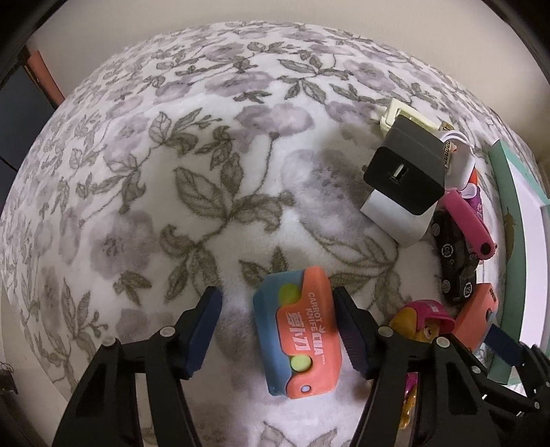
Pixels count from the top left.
What's the additional depth of the point at x=407, y=101 compared with the point at x=166, y=170? A rough figure will do.
Answer: About 26 millimetres.
Please tell me the depth of the point at x=219, y=404 as seen from the camera. A rough figure will do.
Answer: Looks like 98 millimetres.
the depth at the point at x=350, y=364? A rough figure will do.
Answer: 105 millimetres or so.
Work out how far the point at x=160, y=156 is from the camera's viewpoint. A rough figure will do.
Answer: It's about 151 millimetres away.
Compare the point at x=112, y=285 with the point at x=424, y=180: which one is closer to the camera?
Answer: The point at x=424, y=180 is closest.
